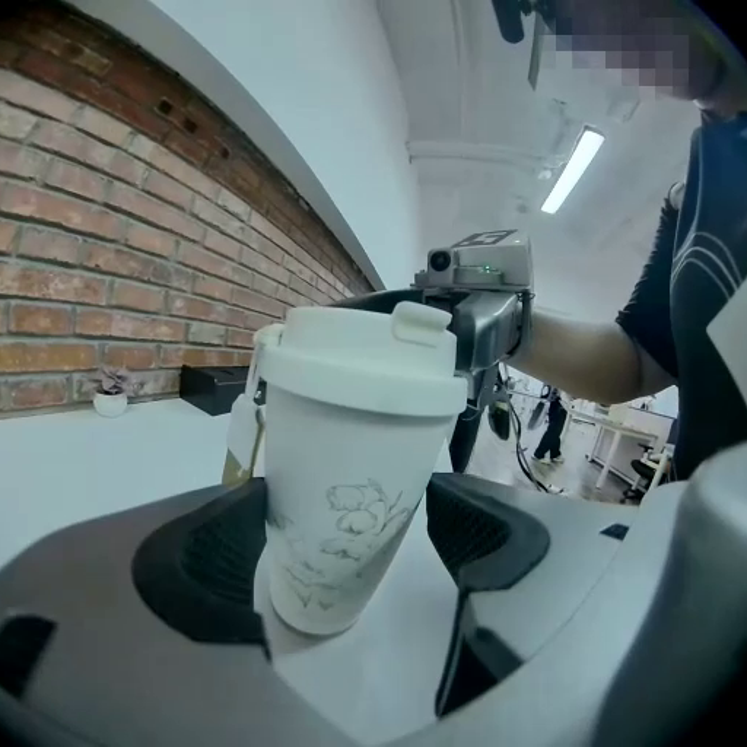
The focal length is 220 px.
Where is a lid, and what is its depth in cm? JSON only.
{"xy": [369, 362], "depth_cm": 5.4}
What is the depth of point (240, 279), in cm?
54.2
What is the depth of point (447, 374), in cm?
6.1
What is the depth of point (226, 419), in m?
0.405
